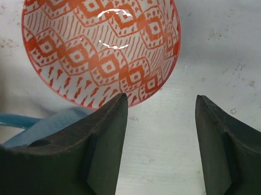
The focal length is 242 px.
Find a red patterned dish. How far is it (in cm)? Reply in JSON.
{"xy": [101, 28], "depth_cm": 22.0}
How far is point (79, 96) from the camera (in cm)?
19.4
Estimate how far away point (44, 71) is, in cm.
18.8
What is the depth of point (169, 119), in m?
0.252
